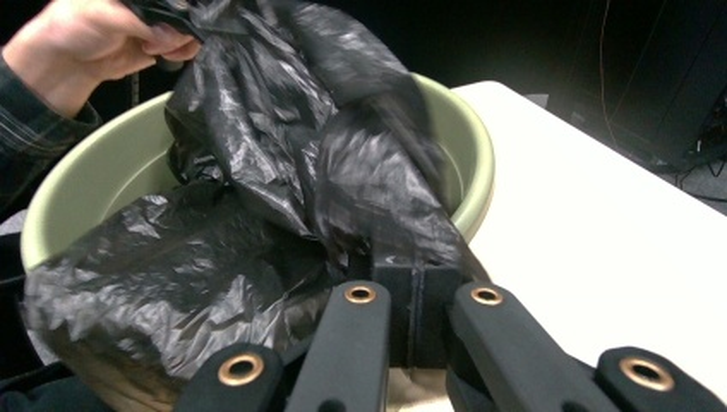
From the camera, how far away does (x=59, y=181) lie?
0.177 metres

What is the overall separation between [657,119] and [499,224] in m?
1.367

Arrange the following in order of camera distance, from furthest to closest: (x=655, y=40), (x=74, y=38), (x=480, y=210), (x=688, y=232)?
(x=655, y=40)
(x=688, y=232)
(x=74, y=38)
(x=480, y=210)

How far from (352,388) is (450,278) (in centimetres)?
3.6

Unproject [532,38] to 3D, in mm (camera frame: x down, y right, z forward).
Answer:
(-611, 620, 1355)

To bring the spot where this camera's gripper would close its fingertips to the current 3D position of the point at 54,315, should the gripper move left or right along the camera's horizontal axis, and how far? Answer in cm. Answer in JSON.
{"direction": "left", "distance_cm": 8.7}

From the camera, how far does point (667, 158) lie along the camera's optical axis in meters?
1.398

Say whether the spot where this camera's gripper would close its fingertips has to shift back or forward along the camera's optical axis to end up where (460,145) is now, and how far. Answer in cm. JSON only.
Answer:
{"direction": "forward", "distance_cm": 9.2}

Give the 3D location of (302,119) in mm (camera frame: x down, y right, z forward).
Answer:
(-36, -25, 158)

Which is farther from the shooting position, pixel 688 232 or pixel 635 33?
pixel 635 33

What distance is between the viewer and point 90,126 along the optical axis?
32.9cm

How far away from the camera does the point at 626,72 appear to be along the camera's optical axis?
52.93 inches

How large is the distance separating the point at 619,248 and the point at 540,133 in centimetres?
22.1

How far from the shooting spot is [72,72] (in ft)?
0.958

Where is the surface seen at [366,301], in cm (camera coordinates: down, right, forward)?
(1.8, 0.1, 7.0)

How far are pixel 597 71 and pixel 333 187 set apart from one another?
1.670 metres

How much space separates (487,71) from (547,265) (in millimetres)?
1196

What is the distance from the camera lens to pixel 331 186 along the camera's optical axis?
112mm

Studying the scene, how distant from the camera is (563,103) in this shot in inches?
58.55

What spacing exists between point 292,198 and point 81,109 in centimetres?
30.0

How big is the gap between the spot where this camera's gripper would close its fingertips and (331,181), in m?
0.023

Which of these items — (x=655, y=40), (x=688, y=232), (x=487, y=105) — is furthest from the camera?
(x=655, y=40)

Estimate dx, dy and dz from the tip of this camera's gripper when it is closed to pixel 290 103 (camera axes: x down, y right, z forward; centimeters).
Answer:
(-5.1, -4.0, 4.9)

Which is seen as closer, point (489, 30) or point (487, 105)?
point (487, 105)

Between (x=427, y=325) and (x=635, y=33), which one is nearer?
(x=427, y=325)

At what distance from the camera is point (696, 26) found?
115.0cm

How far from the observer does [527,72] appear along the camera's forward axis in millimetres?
1443
